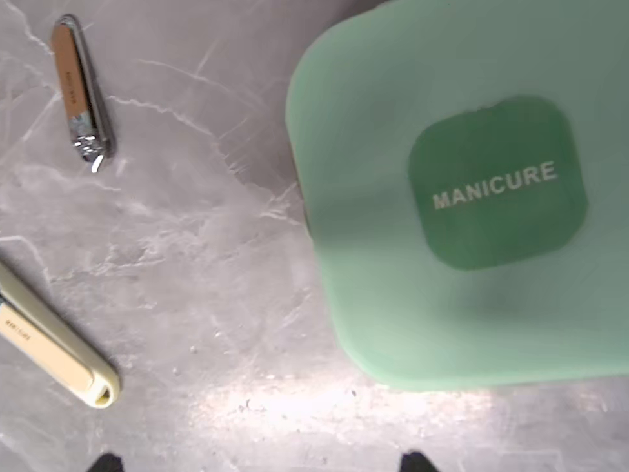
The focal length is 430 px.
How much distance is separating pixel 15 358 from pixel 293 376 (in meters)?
0.14

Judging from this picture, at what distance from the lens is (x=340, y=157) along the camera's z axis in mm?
134

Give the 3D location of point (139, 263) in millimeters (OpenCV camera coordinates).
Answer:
(-76, 11, 177)

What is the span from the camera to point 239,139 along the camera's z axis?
16.3 cm

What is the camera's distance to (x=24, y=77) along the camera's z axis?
17.1cm

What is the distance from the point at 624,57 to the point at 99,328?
0.659 feet

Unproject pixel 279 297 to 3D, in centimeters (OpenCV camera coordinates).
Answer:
(-1.5, 2.3, 17.2)

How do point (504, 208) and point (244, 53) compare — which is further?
point (244, 53)

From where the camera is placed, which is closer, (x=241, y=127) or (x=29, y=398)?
(x=241, y=127)

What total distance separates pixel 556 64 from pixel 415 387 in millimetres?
91

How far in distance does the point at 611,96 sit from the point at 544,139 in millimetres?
16

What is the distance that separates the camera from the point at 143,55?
0.533 ft

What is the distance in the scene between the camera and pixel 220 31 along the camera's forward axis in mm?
158

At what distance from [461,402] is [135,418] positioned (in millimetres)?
138

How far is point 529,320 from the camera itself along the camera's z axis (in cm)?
13.4

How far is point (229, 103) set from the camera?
0.530 ft

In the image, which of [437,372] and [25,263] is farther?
[25,263]

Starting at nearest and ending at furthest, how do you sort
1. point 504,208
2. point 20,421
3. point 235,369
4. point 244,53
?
point 504,208, point 244,53, point 235,369, point 20,421

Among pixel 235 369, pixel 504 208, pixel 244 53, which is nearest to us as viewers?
pixel 504 208

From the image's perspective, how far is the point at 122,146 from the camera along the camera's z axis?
0.17 meters

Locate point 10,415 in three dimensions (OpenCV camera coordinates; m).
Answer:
(-0.159, 0.088, 0.201)

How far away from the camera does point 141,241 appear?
0.576 feet

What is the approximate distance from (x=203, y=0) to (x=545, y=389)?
176 mm
